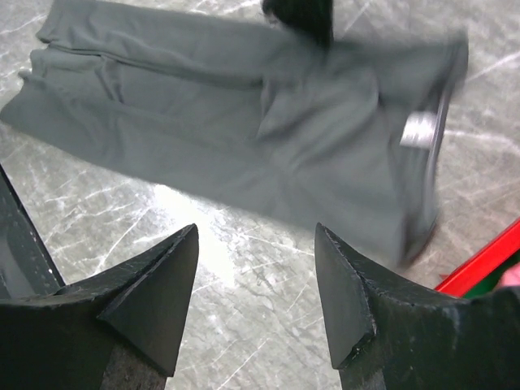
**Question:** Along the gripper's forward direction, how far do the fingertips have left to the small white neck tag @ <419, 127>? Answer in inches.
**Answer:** 7.6 in

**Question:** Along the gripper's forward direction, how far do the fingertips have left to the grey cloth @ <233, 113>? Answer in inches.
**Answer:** 9.6 in

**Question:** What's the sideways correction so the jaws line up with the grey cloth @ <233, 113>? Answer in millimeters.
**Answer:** 37 mm to the left

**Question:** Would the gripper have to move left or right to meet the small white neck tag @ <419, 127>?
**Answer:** right

